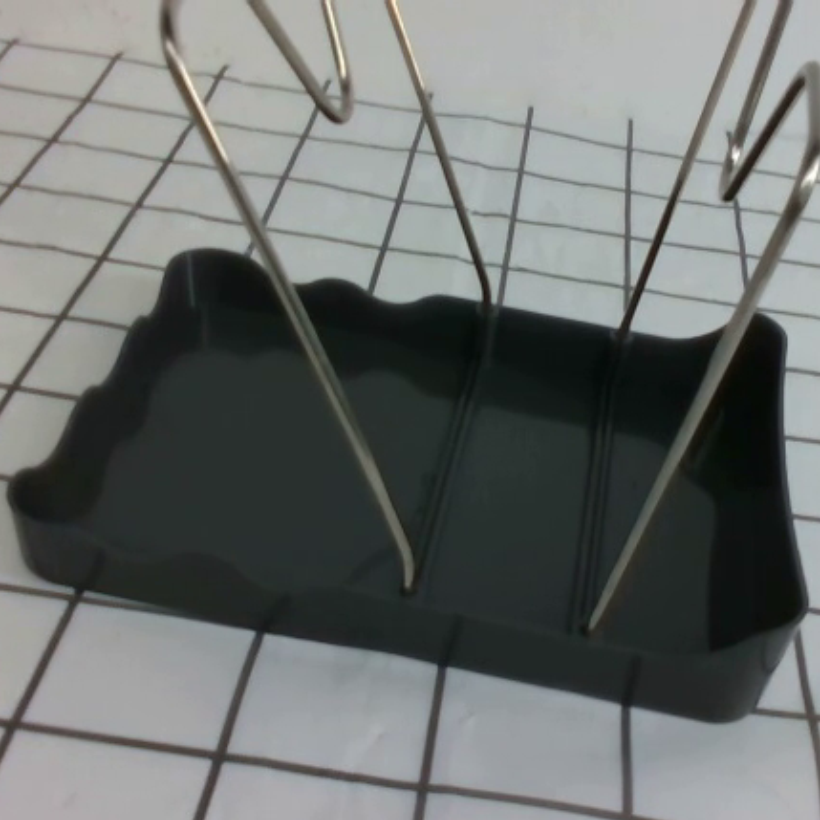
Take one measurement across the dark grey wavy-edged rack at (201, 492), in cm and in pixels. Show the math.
Actual size ≈ 22.7 cm
Opposite edges: (89, 390), (793, 529)
Apparent size = √((793 - 89)² + (529 - 390)²) = 718 px
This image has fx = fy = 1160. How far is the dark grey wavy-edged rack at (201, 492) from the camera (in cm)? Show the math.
Depth = focal length × actual size / apparent size = 1160 × 22.7 / 718 = 36.7 cm
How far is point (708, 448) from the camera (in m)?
0.412
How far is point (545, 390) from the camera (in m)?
0.424
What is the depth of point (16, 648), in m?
0.312
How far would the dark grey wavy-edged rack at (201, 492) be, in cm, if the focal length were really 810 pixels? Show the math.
Depth = focal length × actual size / apparent size = 810 × 22.7 / 718 = 25.6 cm
